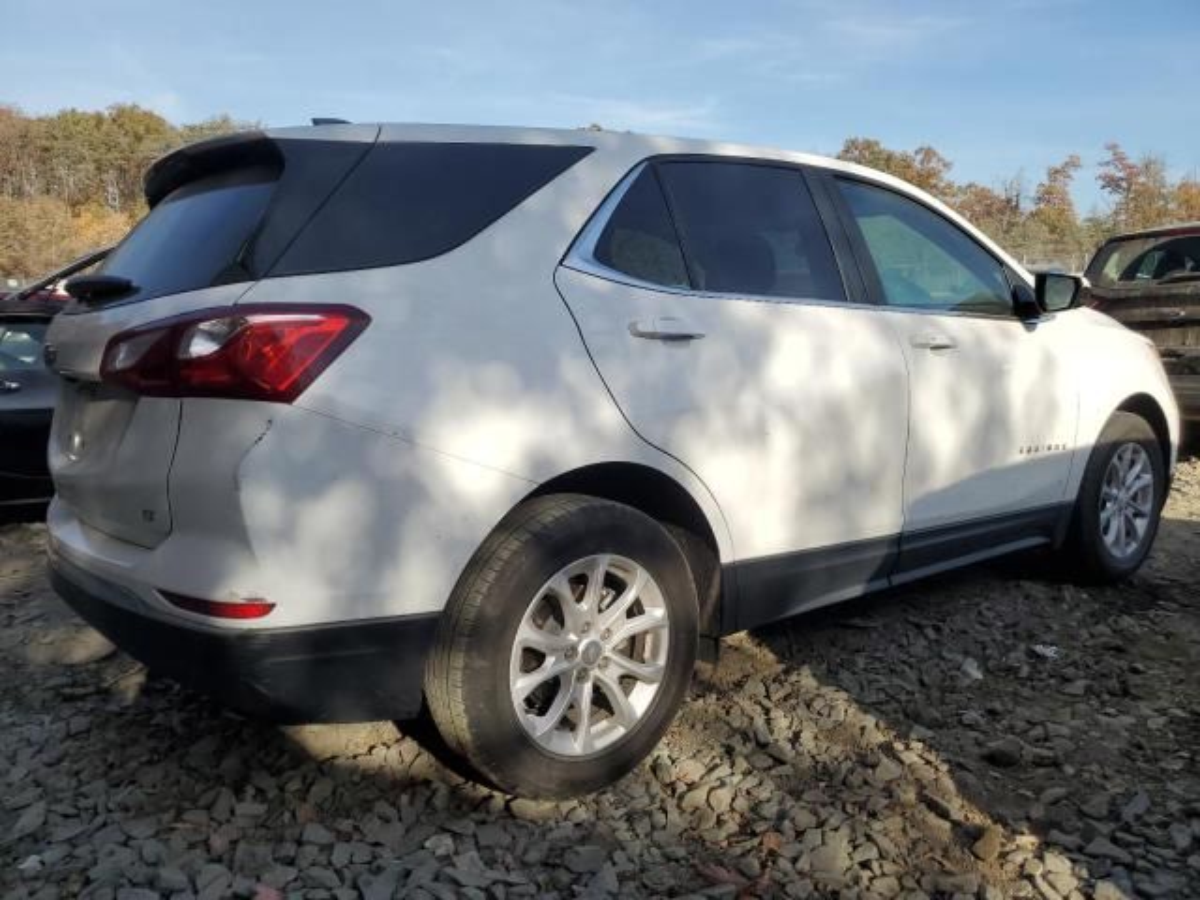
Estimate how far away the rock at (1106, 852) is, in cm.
237.7
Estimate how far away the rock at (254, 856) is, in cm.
230.3
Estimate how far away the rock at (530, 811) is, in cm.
251.8
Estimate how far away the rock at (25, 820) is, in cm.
245.9
